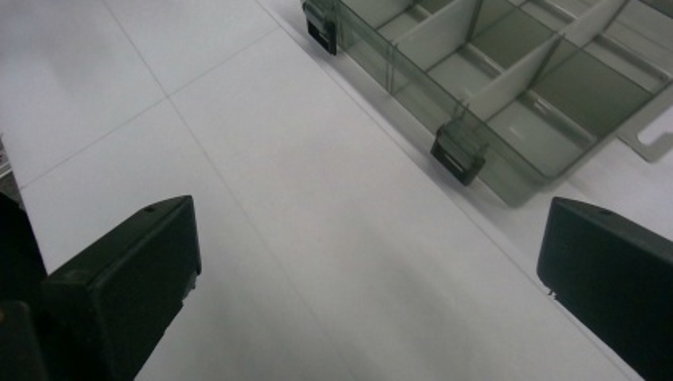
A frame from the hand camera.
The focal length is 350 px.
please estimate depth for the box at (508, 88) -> 17.5 centimeters
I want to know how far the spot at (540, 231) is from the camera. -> 17.1 centimeters
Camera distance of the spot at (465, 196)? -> 18.1 centimeters
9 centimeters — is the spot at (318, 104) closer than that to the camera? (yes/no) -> No
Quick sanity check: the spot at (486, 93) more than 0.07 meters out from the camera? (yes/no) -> Yes
